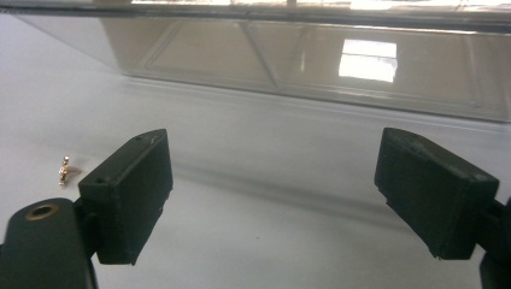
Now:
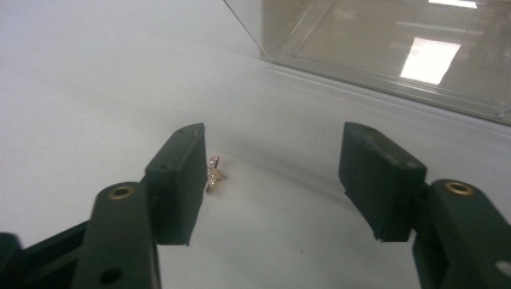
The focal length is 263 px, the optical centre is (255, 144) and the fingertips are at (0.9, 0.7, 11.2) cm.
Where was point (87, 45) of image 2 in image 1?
out of view
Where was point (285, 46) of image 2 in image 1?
[141, 61]
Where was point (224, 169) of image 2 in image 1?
[77, 165]
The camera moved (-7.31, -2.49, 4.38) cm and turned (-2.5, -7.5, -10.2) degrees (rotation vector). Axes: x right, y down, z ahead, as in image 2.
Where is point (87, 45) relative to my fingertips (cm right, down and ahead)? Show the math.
In image 1: out of view, so can't triangulate
Depth by eye ≈ 22.4 cm
Right of the camera = (x - centre x) · depth / focal length = (87 - 255) · 22.4 / 263 = -14.3 cm
Down from the camera = (y - centre y) · depth / focal length = (45 - 144) · 22.4 / 263 = -8.4 cm
Offset = (right, down, depth) - fingertips = (-14.3, -8.4, 22.4) - (0.9, 0.7, 11.2) = (-15.2, -9.1, 11.2) cm
If I closed now, would that point be between the fingertips? no
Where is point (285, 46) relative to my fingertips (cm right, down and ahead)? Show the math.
In image 1: (141, 61)
Lens distortion: small
With the camera's turn undone = (141, 61) rotated by (2.5, 7.5, 10.2) degrees = (195, 37)
Parallax in x = 195 - 285 = -90 px
Pixels from centre = 195 - 255 = -60 px
Depth = (focal length · move right - pixels from centre · move ahead) / parallax = (263 · (-7.31) - (-60) · 4.38) / (-90) = (-1922.53 - (-262.8)) / (-90) = -1659.73 / (-90) = 18.4 cm
Right of the camera = (x - centre x) · depth / focal length = (285 - 255) · 18.4 / 263 = 2.1 cm
Down from the camera = (y - centre y) · depth / focal length = (46 - 144) · 18.4 / 263 = -6.9 cm
Offset = (right, down, depth) - fingertips = (2.1, -6.9, 18.4) - (0.9, 0.7, 11.2) = (1.2, -7.6, 7.2) cm
If I closed now, would that point be between the fingertips? no
